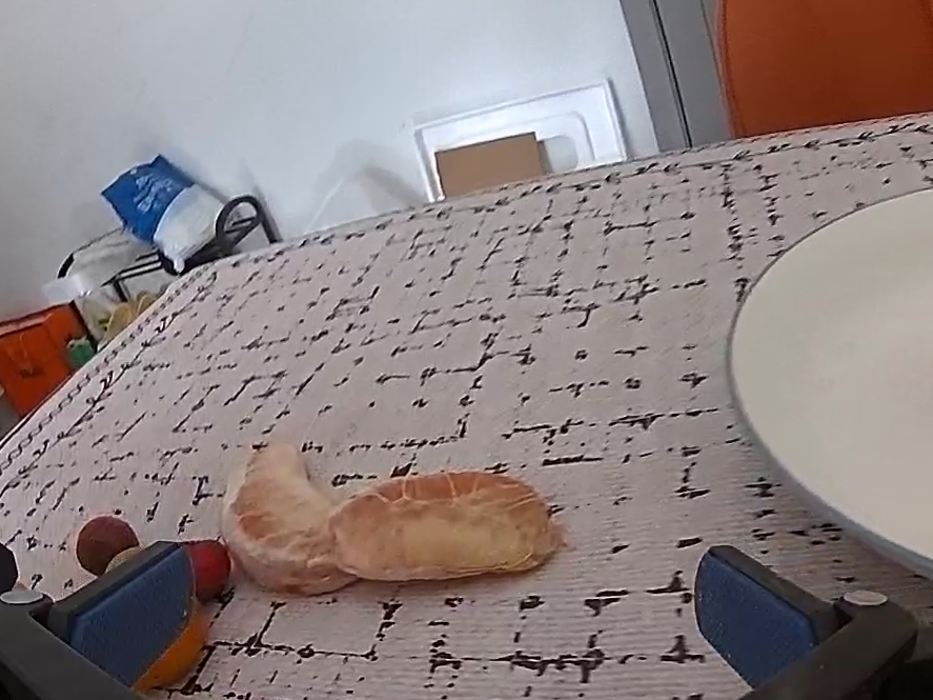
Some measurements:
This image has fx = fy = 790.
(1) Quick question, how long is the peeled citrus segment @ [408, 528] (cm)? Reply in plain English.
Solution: 6.7 cm end to end.
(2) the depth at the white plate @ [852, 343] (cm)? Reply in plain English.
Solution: I'd estimate 23.8 cm.
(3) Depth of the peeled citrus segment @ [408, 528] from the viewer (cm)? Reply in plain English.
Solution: Somewhere near 23.4 cm.
